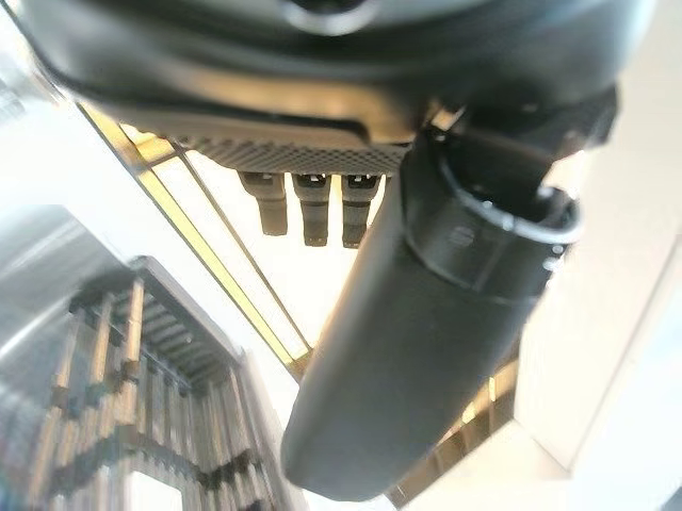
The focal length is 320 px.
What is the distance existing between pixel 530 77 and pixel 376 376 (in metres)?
0.056

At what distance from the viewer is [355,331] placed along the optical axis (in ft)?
0.206

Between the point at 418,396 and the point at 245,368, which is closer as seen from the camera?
the point at 418,396

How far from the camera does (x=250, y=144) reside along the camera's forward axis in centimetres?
7.4

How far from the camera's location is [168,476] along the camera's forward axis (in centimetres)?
33.3

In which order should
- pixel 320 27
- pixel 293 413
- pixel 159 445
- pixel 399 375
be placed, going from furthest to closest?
pixel 159 445 > pixel 293 413 > pixel 399 375 > pixel 320 27

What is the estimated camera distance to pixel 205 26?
1.64 inches

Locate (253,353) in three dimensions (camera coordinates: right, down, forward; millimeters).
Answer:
(-169, 139, 534)

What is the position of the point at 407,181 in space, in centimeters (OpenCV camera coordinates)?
(0.9, -1.4, 5.3)

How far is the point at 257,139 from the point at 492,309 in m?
0.054

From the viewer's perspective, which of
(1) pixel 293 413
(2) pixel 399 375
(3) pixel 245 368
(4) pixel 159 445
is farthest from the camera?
(3) pixel 245 368

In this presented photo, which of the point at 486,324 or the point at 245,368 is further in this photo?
the point at 245,368

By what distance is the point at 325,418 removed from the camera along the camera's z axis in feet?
0.250

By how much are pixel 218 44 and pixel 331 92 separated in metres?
0.016

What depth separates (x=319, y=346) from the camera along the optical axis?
0.247 feet

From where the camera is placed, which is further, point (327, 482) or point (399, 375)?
point (327, 482)

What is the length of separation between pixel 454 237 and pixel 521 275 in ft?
0.040

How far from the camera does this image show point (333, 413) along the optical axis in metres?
0.074

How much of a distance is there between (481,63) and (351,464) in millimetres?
88

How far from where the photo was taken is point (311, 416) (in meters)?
0.079

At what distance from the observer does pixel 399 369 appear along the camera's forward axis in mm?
64

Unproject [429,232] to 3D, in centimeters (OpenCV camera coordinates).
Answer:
(1.2, -0.6, 5.1)
